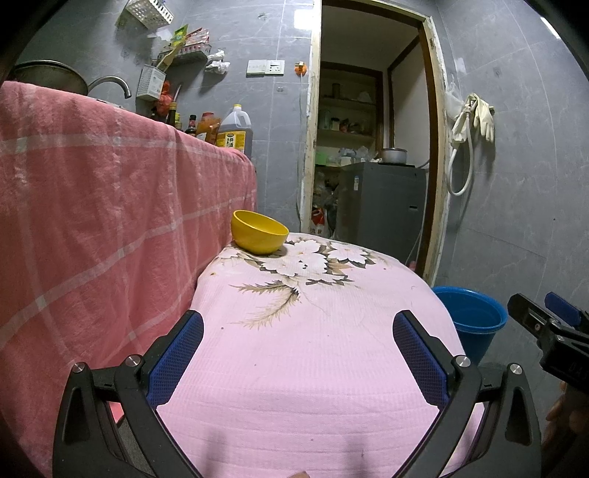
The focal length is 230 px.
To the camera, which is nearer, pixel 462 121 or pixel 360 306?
pixel 360 306

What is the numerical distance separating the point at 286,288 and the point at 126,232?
248 mm

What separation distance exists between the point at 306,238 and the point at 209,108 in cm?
77.3

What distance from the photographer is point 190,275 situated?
354 millimetres

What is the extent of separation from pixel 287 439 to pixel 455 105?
130.7 cm

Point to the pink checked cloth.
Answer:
(92, 220)

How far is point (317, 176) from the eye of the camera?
6.614 feet

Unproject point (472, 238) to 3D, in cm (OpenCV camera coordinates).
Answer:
(87.0, -4.5, 86.1)

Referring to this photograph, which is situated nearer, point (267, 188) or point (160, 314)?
point (160, 314)

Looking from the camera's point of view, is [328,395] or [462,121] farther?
[462,121]

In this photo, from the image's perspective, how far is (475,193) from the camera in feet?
2.719

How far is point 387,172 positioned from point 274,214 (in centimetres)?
79.9

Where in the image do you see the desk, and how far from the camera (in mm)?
(313, 367), 202 mm

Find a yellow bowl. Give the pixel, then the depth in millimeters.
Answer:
[259,236], 463 millimeters

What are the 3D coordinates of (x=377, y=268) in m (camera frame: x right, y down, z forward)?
(0.188, 0.049, 0.498)

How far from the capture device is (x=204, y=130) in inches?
29.34

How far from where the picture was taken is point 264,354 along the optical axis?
217mm

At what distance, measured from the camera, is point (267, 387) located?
0.569 ft

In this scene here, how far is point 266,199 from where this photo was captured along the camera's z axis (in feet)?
3.120

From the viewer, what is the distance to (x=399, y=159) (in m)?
1.387
